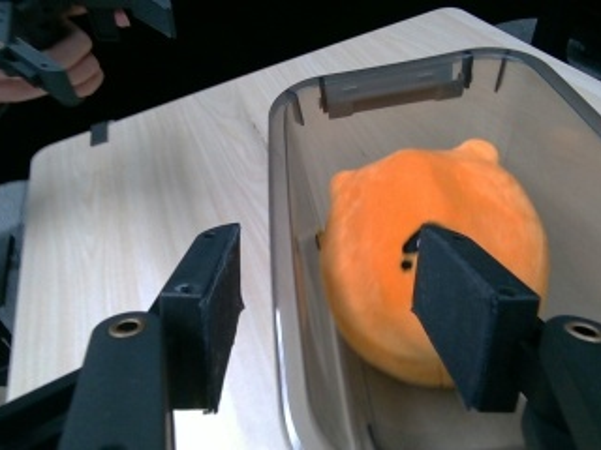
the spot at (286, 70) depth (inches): 21.1
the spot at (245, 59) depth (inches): 38.1
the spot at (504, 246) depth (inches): 7.8
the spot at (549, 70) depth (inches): 9.3
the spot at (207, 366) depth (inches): 2.9
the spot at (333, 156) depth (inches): 11.5
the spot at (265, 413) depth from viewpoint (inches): 10.2
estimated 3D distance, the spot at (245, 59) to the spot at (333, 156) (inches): 30.5
